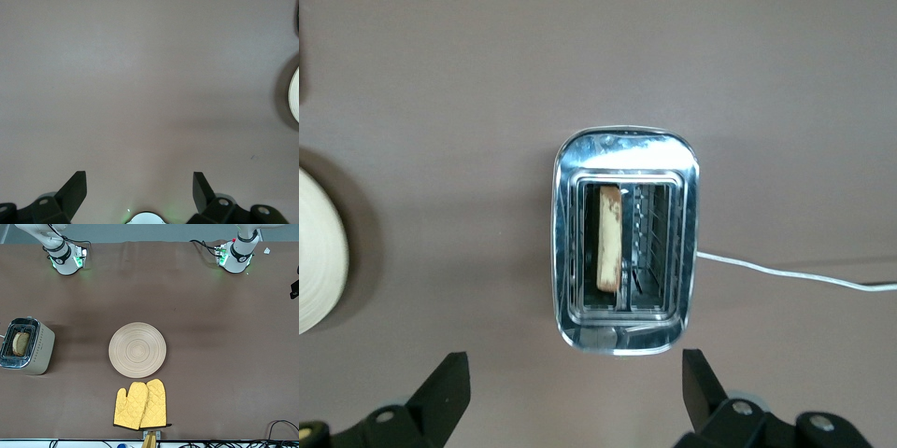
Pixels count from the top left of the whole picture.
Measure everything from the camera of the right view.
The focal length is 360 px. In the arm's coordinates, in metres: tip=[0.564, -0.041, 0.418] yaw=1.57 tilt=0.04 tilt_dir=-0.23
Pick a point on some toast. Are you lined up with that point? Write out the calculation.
Toast: at (611, 239)
Spot straight below the gripper: (593, 224)
Offset right in the image ≈ 0.022 m
Offset up in the image ≈ 0.014 m (measured in the arm's xy plane; from this camera angle, the point appears below the landing spot)
Image right, in the arm's axes = (cos(yaw), sin(yaw)) = (cos(1.57), sin(1.57)) = (0.001, 1.000)
Image up, in the arm's axes = (-sin(yaw), cos(yaw)) = (-1.000, 0.001)
Move = offset right × image right + offset up × image up = 0.022 × (0.001, 1.000) + 0.014 × (-1.000, 0.001) = (-0.014, 0.022) m
Goal = tip + move = (0.564, -0.041) + (-0.014, 0.022) = (0.550, -0.019) m
Distance to move = √((-0.014)² + 0.022²) = 0.026 m
Lined up (within 0.02 m)? 0.026 ≥ 0.02, so no
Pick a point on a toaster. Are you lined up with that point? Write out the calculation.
Toaster: at (625, 253)
Spot straight below the gripper: (593, 224)
Offset right in the image ≈ 0.037 m
Offset up in the image ≈ -0.005 m
Image right, in the arm's axes = (cos(yaw), sin(yaw)) = (cos(1.57), sin(1.57)) = (0.001, 1.000)
Image up, in the arm's axes = (-sin(yaw), cos(yaw)) = (-1.000, 0.001)
Move = offset right × image right + offset up × image up = 0.037 × (0.001, 1.000) + (-0.005) × (-1.000, 0.001) = (0.005, 0.037) m
Goal = tip + move = (0.564, -0.041) + (0.005, 0.037) = (0.569, -0.004) m
Distance to move = √(0.005² + 0.037²) = 0.037 m
Lined up (within 0.02 m)? 0.037 ≥ 0.02, so no
